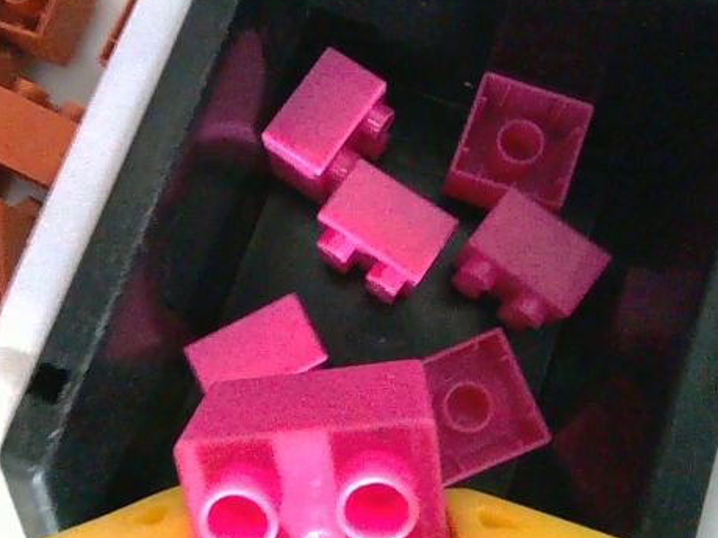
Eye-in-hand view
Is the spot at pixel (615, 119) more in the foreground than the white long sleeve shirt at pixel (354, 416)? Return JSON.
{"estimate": null}
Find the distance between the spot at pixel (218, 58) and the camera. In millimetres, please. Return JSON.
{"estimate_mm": 122}
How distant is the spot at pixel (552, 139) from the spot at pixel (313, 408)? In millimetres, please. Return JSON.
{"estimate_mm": 130}
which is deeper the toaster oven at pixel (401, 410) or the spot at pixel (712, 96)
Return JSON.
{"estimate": null}
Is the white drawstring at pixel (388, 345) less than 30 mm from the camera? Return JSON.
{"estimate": null}
